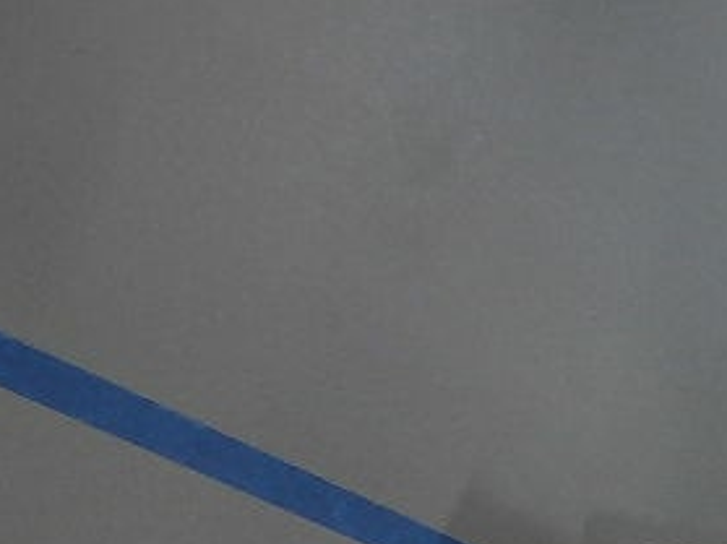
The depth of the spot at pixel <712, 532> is 34 centimeters.
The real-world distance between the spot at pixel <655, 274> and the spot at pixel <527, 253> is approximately 4 centimeters.
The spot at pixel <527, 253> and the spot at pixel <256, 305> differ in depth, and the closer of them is the spot at pixel <256, 305>.
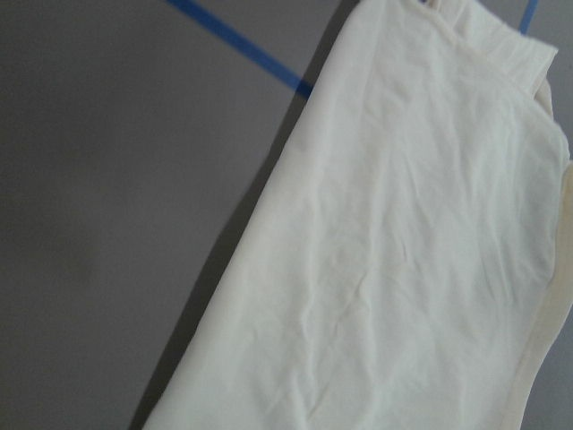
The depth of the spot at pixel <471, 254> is 33 centimeters.
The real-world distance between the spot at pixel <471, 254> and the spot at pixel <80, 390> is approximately 28 centimeters.
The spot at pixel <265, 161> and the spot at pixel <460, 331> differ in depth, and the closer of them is the spot at pixel <265, 161>.
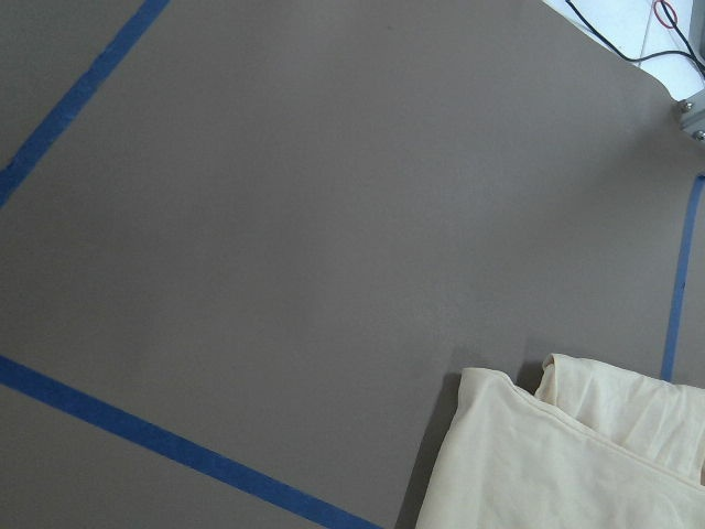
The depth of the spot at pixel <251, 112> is 28 centimeters.
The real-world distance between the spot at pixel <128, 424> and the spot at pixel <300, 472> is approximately 8 centimeters.
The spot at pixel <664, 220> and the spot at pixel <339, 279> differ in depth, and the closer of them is the spot at pixel <339, 279>.
